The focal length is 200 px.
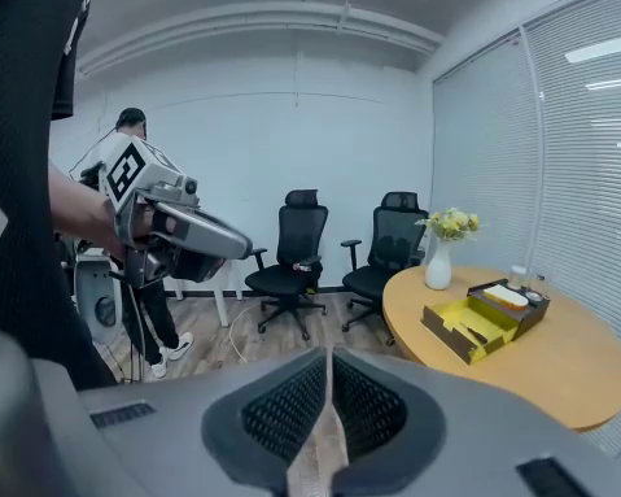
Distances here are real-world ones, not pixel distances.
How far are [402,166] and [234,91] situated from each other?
6.193ft

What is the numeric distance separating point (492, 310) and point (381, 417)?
64.6cm

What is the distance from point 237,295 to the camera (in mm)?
2079

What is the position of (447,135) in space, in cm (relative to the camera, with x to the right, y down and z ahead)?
(121.2, -104.4, 138.3)

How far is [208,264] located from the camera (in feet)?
0.727

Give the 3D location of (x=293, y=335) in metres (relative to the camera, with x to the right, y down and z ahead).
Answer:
(-0.147, 0.706, 1.521)

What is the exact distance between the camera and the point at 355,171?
184.7cm

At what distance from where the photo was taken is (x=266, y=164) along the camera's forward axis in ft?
5.975

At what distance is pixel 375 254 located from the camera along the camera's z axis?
1.763m

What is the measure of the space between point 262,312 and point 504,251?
2.069 metres

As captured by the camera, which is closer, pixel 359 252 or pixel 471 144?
pixel 471 144

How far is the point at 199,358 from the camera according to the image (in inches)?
49.00

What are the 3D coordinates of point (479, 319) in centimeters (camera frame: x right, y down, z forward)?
(51.5, 22.1, 45.4)

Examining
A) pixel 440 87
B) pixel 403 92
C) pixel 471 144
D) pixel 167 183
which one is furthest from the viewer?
pixel 403 92

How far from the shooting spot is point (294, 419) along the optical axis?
0.231 ft

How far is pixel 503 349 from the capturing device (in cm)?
32.5

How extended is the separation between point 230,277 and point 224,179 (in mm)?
1004

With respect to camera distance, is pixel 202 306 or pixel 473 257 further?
pixel 202 306

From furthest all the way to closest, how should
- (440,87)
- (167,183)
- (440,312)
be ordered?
(440,87), (440,312), (167,183)

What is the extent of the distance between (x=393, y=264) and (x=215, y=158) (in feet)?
6.485

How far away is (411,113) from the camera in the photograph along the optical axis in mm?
1698

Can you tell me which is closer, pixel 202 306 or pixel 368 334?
pixel 368 334

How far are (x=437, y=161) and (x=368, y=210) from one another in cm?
84.6
